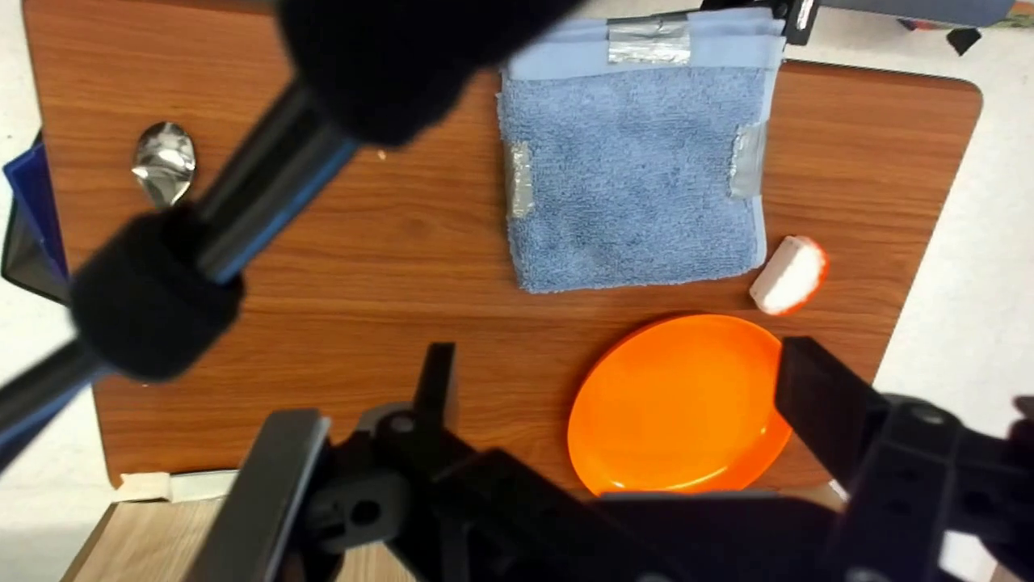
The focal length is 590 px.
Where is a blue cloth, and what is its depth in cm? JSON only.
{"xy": [636, 221], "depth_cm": 39.7}
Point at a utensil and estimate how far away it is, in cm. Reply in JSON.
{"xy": [166, 162], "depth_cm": 35.4}
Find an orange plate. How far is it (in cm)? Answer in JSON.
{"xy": [676, 427], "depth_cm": 48.4}
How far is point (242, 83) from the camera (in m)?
0.346
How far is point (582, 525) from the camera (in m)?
0.080
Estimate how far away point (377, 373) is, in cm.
43.5
